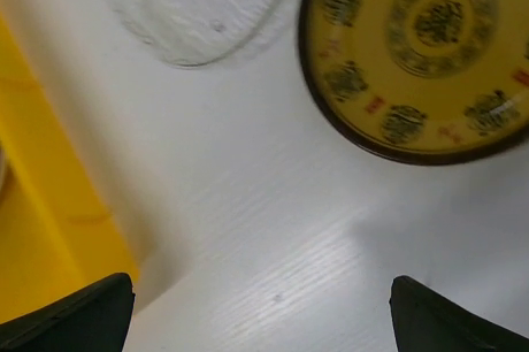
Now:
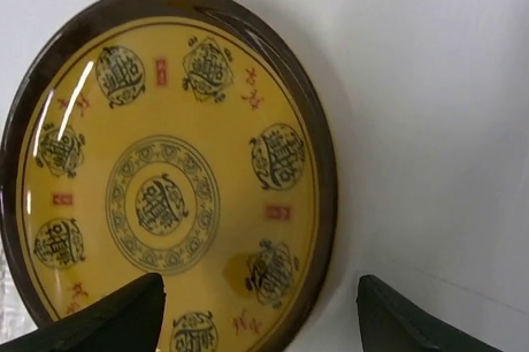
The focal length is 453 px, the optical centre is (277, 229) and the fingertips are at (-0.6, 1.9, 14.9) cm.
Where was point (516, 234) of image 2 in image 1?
out of view
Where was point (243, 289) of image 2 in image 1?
[461, 112]
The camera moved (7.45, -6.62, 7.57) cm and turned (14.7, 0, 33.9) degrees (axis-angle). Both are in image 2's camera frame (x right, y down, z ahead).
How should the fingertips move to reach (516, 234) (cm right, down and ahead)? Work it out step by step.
Match in image 1: out of view, so can't triangulate
Depth: about 13.3 cm
Right of the camera = (x - centre x) * depth / focal length = (516 - 277) * 13.3 / 453 = 7.0 cm
Down from the camera = (y - centre y) * depth / focal length = (234 - 229) * 13.3 / 453 = 0.1 cm
From the fingertips = (right, down, depth) - fingertips = (7.0, 0.1, 13.3) - (-0.6, 1.9, 14.9) = (7.6, -1.8, -1.6) cm
Would closing now pinch that exact spot? no
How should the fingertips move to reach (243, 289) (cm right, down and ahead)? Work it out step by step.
Match in image 1: (461, 112)
Lens distortion: small
Without the rotation = (461, 112) rotated by (-14.7, 0, -33.9) degrees = (392, 147)
Shift in x = 392 - 243 = 149 px
Pixels from centre = 392 - 277 = 115 px
Depth = (focal length * move right - pixels from centre * move ahead) / shift = (453 * 7.45 - 115 * 7.57) / 149 = (3374.85 - 870.55) / 149 = 2504.3 / 149 = 16.8 cm
Right of the camera = (x - centre x) * depth / focal length = (243 - 277) * 16.8 / 453 = -1.3 cm
Down from the camera = (y - centre y) * depth / focal length = (289 - 229) * 16.8 / 453 = 2.2 cm
From the fingertips = (right, down, depth) - fingertips = (-1.3, 2.2, 16.8) - (-0.6, 1.9, 14.9) = (-0.7, 0.3, 1.9) cm
Would closing now pinch that exact spot? maybe
